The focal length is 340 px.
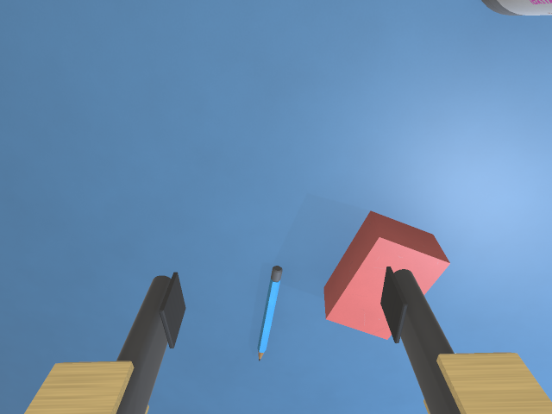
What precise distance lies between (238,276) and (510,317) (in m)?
0.216

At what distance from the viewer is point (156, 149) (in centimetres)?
22.0

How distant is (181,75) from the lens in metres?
0.197

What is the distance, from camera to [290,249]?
251mm

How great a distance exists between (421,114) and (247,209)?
0.410ft

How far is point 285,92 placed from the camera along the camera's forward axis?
19.7 centimetres

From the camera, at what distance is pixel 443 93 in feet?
0.625

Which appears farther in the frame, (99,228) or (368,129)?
(99,228)

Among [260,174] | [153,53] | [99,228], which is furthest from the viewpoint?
[99,228]

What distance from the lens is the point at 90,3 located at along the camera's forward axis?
18.2 cm

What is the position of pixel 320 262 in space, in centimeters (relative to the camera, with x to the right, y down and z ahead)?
(3.3, 4.2, 25.5)

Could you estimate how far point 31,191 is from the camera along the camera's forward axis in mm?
243

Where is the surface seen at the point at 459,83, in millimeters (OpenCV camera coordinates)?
(101, -68, 187)

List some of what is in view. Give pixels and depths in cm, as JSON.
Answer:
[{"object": "block", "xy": [368, 268], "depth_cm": 21.4}, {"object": "pencil", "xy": [269, 310], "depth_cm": 27.2}]

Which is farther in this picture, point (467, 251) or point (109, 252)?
point (109, 252)

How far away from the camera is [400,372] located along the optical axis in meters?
0.308

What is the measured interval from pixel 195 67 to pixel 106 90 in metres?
0.058

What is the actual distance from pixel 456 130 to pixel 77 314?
33.4 cm
